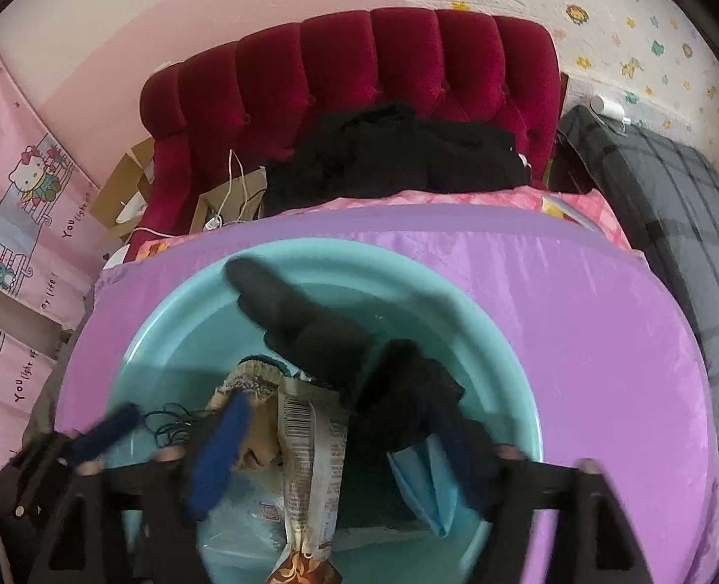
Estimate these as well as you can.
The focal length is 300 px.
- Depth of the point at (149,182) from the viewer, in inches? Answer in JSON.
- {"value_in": 28.6}
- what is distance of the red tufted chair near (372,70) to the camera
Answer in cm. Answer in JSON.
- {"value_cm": 62.3}
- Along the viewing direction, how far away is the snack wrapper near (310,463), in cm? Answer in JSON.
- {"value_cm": 14.7}
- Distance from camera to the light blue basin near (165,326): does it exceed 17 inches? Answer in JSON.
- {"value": false}
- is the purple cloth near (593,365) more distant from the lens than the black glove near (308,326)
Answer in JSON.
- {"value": true}
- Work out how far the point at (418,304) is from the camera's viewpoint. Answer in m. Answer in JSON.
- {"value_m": 0.171}
